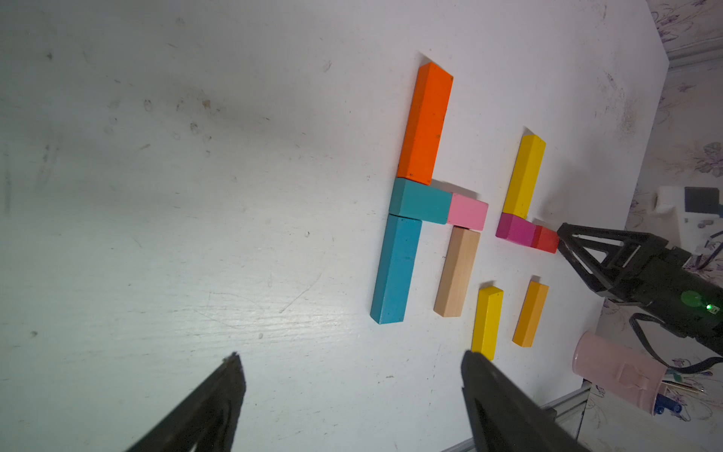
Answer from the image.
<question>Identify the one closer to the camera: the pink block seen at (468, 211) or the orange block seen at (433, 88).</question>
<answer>orange block</answer>
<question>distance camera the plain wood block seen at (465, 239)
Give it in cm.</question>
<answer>26.0</answer>
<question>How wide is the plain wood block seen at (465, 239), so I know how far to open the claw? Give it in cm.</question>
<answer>3.1</answer>
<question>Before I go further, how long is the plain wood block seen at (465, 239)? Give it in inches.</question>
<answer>3.5</answer>
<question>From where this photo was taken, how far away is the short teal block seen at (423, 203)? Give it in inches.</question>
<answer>8.7</answer>
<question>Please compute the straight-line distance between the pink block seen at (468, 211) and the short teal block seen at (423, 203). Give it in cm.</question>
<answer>6.4</answer>
